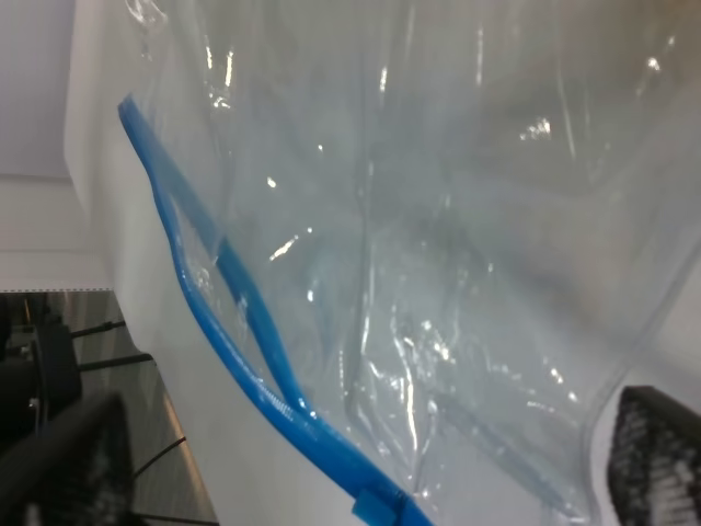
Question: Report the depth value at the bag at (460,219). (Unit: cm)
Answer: Looks like 21.6 cm.

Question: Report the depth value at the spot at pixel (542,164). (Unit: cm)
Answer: Looks like 18.7 cm.

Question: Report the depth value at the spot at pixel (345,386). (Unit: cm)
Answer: Looks like 26.8 cm.

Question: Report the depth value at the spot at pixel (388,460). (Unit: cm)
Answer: Looks like 24.3 cm.

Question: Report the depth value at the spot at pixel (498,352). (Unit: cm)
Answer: Looks like 20.1 cm.

